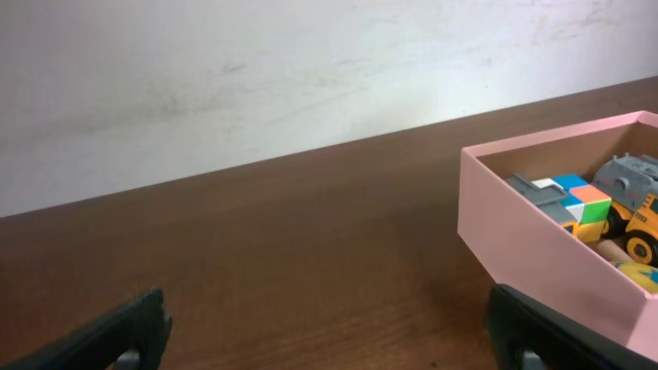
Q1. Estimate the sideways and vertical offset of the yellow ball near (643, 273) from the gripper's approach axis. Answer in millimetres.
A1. 205 millimetres right, then 74 millimetres down

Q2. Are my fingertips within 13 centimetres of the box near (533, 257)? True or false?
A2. false

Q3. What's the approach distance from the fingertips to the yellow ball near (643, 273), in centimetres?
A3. 9.8 centimetres

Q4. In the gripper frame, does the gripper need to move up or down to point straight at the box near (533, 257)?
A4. down

